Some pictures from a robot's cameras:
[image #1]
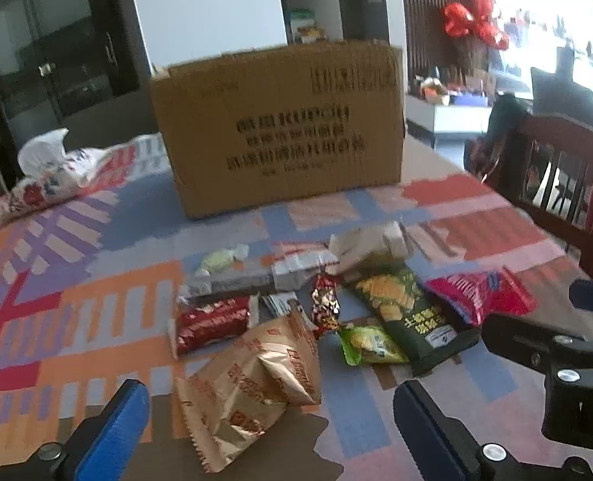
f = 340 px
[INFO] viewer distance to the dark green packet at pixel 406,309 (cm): 20.0
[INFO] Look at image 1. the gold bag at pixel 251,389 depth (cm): 14.1
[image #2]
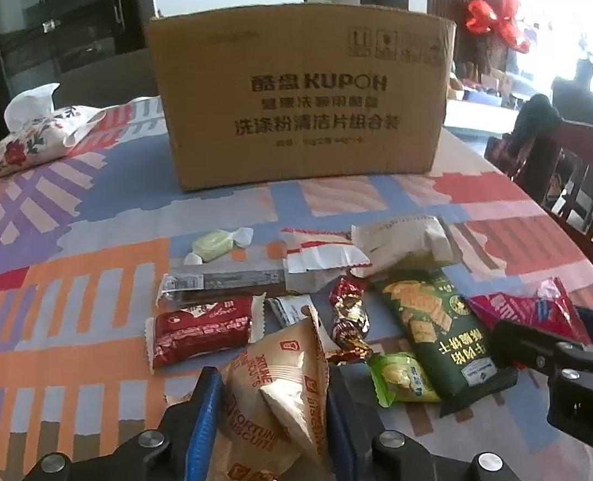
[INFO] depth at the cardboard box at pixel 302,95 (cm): 23.8
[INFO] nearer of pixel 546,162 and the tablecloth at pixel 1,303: tablecloth at pixel 1,303
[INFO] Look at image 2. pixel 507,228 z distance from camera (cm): 24.3
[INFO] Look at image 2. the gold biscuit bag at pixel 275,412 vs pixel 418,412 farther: pixel 418,412
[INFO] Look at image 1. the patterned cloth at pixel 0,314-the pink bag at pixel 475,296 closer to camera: pink bag
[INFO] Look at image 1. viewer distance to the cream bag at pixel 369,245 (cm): 23.8
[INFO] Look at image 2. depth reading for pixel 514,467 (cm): 10.5
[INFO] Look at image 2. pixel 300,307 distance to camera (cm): 16.6
